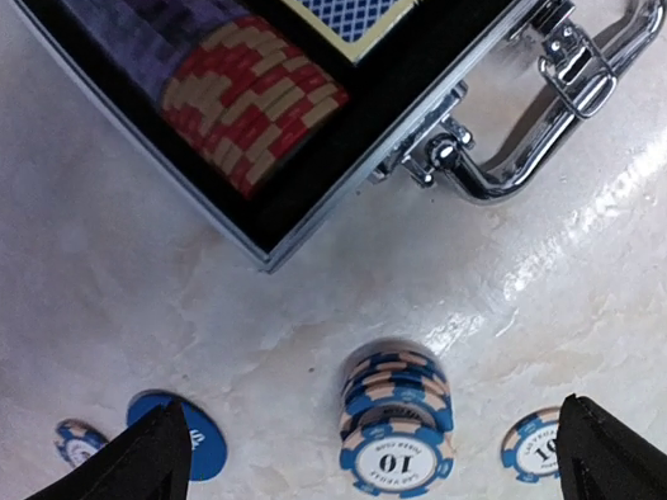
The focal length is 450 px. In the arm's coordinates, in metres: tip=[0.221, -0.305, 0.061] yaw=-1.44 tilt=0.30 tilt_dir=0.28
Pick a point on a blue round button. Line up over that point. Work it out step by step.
Blue round button: pixel (209, 454)
Going straight down, the gripper lands at: (377, 327)
Offset right in the image ≈ -0.073 m
Offset up in the image ≈ -0.065 m
Image right, in the arm's axes = (cos(yaw), sin(yaw)) = (cos(-1.44), sin(-1.44)) = (0.130, -0.991)
Image up, in the arm's axes = (-sin(yaw), cos(yaw)) = (0.991, 0.130)
Move = offset right × image right + offset up × image up = -0.073 × (0.130, -0.991) + (-0.065) × (0.991, 0.130) = (-0.074, 0.064) m
Target = tip + move = (0.221, -0.305) + (-0.074, 0.064) = (0.147, -0.241) m
Length of the move = √((-0.074)² + 0.064²) = 0.098 m
Lined up before moving (within 0.02 m)? 0.098 ≥ 0.02, so no
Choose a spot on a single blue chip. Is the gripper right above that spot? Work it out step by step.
Single blue chip: pixel (535, 444)
Going straight down, the gripper lands at: (377, 327)
Offset right in the image ≈ 0.064 m
Offset up in the image ≈ -0.057 m
Image right, in the arm's axes = (cos(yaw), sin(yaw)) = (cos(-1.44), sin(-1.44)) = (0.130, -0.991)
Image up, in the arm's axes = (-sin(yaw), cos(yaw)) = (0.991, 0.130)
Move = offset right × image right + offset up × image up = 0.064 × (0.130, -0.991) + (-0.057) × (0.991, 0.130) = (-0.048, -0.071) m
Target = tip + move = (0.221, -0.305) + (-0.048, -0.071) = (0.173, -0.376) m
Length of the move = √((-0.048)² + (-0.071)²) = 0.086 m
Lined up (within 0.02 m)? 0.086 ≥ 0.02, so no
